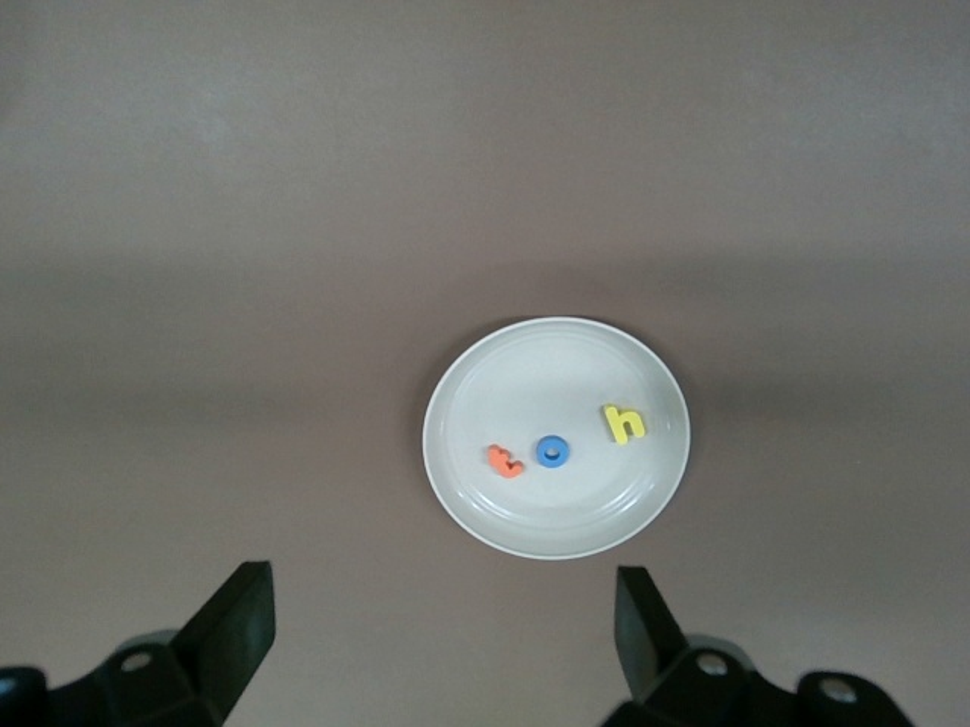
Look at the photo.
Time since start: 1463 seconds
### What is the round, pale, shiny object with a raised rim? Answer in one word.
Plate

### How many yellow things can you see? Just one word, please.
One

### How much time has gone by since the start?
1463 seconds

### Should you shift left or right to be lined up with the beige plate at (514, 379)? Answer in JSON.
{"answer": "right"}

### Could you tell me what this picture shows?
A pale round plate holding small orange, blue and yellow letter shapes sits on a plain greyish-brown surface, with two black gripper fingers at the bottom edge.

